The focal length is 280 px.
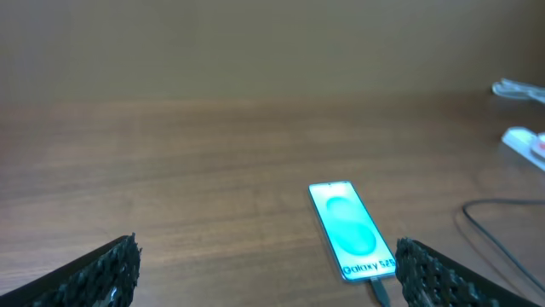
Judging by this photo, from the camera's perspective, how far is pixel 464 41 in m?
0.655

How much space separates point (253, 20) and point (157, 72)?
0.713 feet

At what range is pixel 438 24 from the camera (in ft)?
2.008

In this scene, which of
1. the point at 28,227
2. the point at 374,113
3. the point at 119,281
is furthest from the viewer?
the point at 374,113

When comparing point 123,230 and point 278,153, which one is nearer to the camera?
point 123,230

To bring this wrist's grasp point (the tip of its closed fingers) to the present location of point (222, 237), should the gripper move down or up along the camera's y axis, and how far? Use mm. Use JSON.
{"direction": "down", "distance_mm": 68}

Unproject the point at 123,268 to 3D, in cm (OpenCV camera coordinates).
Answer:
(-4.7, 3.6, 8.6)

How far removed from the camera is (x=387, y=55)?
2.089 feet

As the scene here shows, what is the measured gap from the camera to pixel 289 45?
22.61 inches

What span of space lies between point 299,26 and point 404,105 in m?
0.316

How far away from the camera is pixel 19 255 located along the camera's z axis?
299 millimetres

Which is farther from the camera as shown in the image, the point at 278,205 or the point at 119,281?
the point at 278,205

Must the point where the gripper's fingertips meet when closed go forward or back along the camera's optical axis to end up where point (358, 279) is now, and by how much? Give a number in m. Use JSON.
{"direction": "forward", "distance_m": 0.207}

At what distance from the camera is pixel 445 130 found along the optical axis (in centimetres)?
58.3

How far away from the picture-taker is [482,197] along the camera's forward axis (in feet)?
1.412

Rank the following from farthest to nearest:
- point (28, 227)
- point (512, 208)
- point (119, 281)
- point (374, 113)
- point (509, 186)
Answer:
1. point (374, 113)
2. point (509, 186)
3. point (512, 208)
4. point (28, 227)
5. point (119, 281)

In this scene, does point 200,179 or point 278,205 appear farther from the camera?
point 200,179

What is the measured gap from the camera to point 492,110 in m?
0.682

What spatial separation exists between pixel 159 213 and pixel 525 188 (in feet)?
1.905

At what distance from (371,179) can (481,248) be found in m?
0.165

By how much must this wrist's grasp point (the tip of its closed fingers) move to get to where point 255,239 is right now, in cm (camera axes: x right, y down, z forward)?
(-2.0, 7.0, 24.4)

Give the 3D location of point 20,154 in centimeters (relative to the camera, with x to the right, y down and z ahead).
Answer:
(-39.4, 0.1, 42.5)

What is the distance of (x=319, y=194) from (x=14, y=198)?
0.407 m

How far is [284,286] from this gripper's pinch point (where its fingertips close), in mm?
228

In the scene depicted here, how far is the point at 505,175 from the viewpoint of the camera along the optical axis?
481 millimetres

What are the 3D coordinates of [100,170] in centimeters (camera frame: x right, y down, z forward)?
(-25.9, 2.5, 40.9)

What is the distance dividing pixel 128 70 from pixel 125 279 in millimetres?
550
